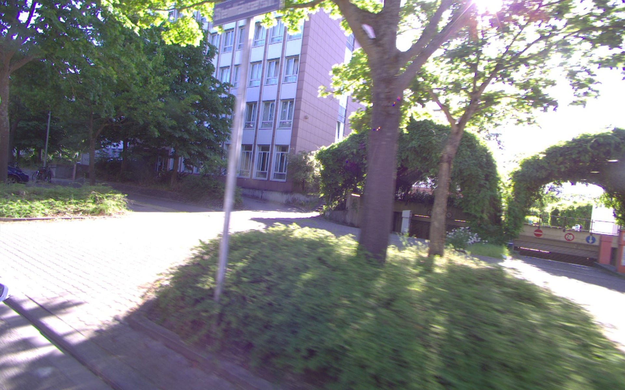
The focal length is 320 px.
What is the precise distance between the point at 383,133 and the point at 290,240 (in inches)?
77.0

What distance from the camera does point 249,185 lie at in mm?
26817

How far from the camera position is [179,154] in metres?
18.1

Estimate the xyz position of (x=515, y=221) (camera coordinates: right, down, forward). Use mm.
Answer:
(8725, 729, 13921)

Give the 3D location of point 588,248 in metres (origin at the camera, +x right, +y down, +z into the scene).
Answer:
(21.95, 3.47, 25.74)

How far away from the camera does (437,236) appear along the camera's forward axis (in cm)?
777

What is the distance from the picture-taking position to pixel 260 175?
2673 cm

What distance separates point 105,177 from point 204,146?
919 centimetres

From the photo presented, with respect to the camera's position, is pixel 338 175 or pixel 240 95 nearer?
pixel 240 95

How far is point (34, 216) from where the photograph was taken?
8.04m

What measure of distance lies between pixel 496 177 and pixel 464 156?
163 centimetres

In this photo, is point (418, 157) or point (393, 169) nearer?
point (393, 169)

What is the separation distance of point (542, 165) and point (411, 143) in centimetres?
546

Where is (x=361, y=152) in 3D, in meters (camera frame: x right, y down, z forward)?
(2.50, -2.61, 16.99)

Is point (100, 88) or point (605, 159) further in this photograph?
point (605, 159)

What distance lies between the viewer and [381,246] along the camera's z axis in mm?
3888

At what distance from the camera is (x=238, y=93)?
9.10ft

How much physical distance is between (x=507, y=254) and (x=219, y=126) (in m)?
16.9

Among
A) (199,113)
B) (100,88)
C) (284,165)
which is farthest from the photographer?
(284,165)

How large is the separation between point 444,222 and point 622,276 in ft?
21.1

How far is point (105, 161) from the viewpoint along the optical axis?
26.8 meters

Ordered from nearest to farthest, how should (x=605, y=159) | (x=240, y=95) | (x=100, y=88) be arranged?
(x=240, y=95)
(x=100, y=88)
(x=605, y=159)

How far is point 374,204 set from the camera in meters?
3.92
